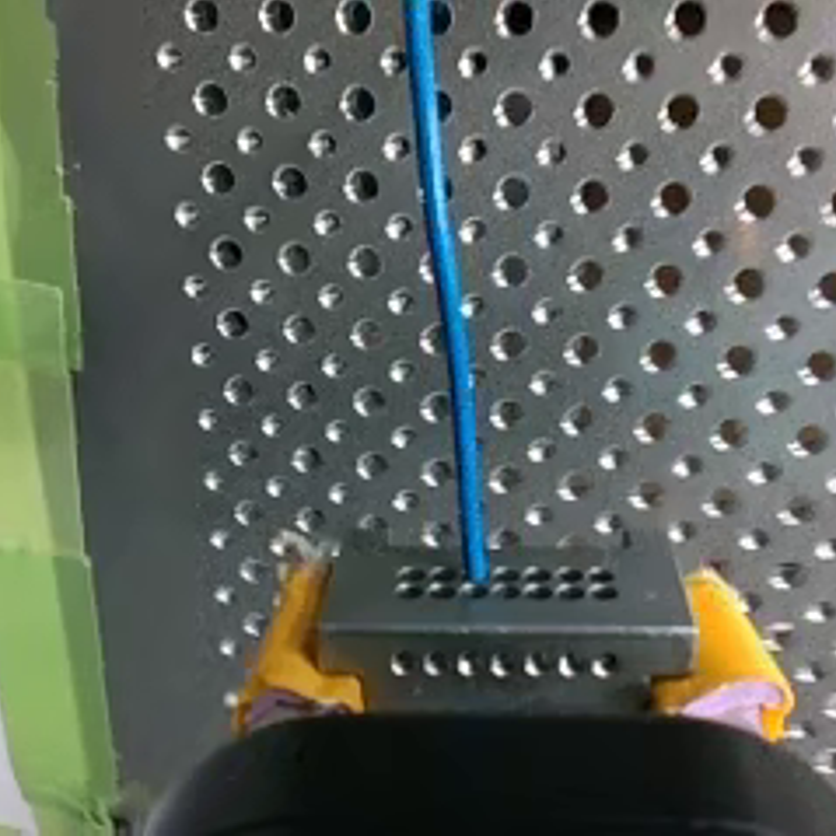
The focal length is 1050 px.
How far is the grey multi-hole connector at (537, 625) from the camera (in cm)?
12.4
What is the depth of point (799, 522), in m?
0.285
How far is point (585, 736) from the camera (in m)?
0.090
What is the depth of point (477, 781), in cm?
8.6
